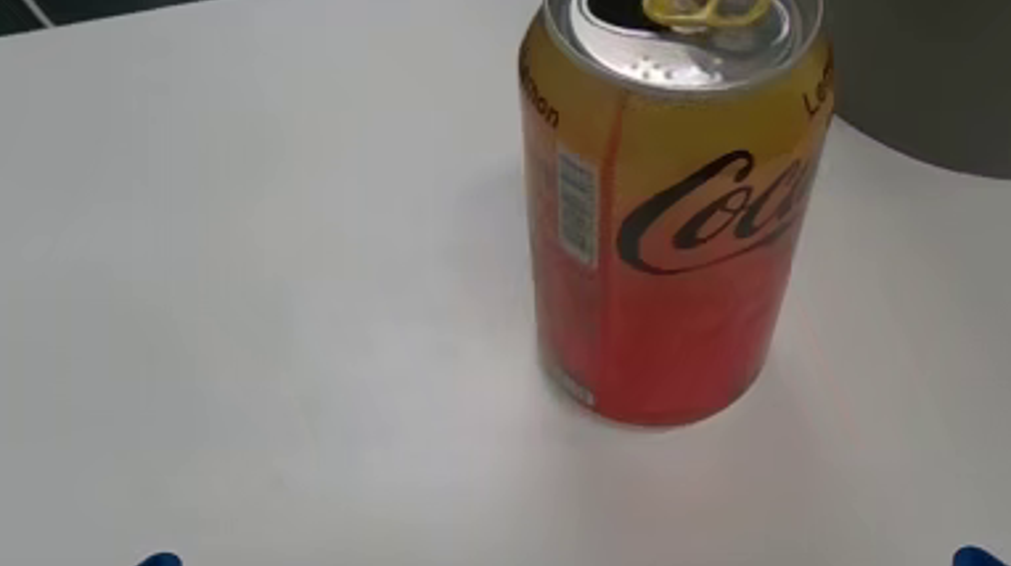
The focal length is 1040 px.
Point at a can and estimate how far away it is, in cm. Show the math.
Location: (673, 202)
Opposite edges: (527, 180), (817, 159)
Apparent span = √((817 - 527)² + (180 - 159)²) = 291 px
Actual span ≈ 6.1 cm
Distance = focal length × actual span / apparent span = 1040 × 6.1 / 291 = 21.8 cm
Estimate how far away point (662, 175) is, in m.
0.197
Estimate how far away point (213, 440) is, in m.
0.280
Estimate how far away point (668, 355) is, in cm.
24.6
